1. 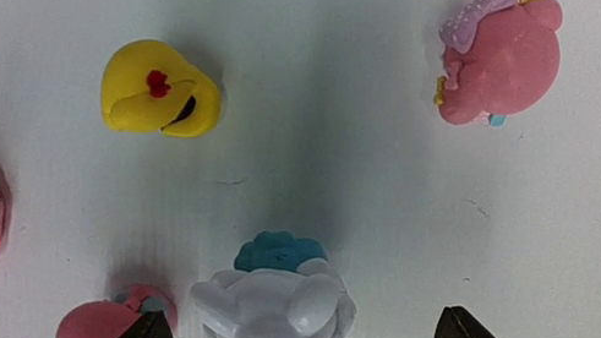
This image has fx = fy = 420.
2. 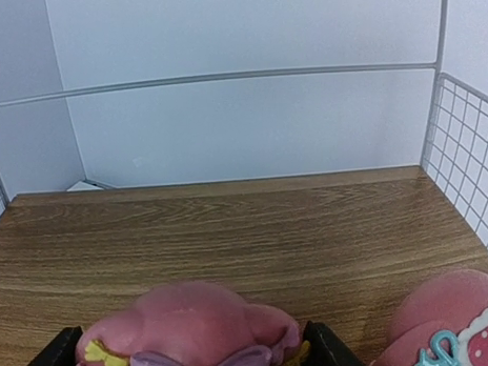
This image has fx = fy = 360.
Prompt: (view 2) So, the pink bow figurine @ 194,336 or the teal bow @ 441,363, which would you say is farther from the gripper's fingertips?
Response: the teal bow

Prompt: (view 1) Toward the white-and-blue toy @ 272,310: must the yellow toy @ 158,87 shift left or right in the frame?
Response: right

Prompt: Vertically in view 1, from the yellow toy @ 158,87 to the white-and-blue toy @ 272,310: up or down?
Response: down

